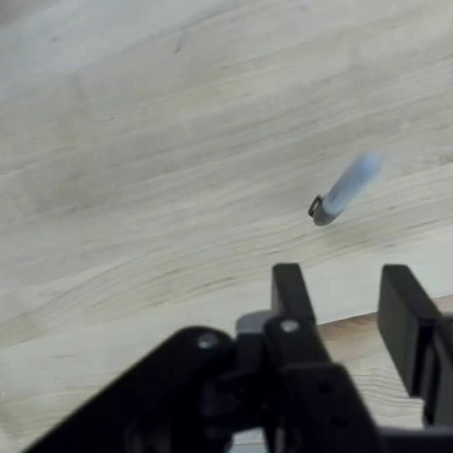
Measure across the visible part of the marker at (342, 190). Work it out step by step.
Actual size ≈ 5.8 cm
Edge pixels: (312, 220), (379, 156)
Apparent size = √((379 - 312)² + (220 - 156)²) = 93 px
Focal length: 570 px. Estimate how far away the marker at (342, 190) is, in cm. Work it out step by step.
Depth = focal length · actual size / apparent size = 570 · 5.8 / 93 = 35.5 cm
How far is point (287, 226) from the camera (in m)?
0.379
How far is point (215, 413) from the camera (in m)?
0.118
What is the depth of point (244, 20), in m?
0.339
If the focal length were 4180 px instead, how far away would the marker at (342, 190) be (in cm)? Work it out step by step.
Depth = focal length · actual size / apparent size = 4180 · 5.8 / 93 = 260.7 cm
